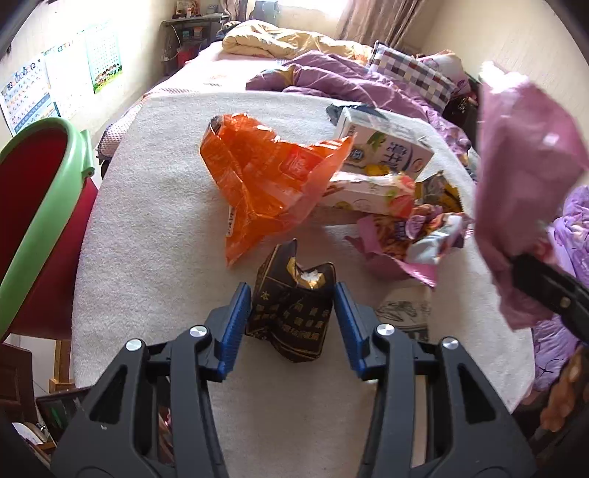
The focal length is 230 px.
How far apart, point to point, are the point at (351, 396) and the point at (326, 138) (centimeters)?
about 26.5 centimeters
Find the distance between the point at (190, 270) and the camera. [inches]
about 5.8 inches
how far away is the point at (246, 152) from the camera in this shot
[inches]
about 6.0 inches
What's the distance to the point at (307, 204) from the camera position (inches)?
about 5.5 inches
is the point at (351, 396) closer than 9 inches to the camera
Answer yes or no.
yes
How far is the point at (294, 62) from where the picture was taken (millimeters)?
about 976 millimeters
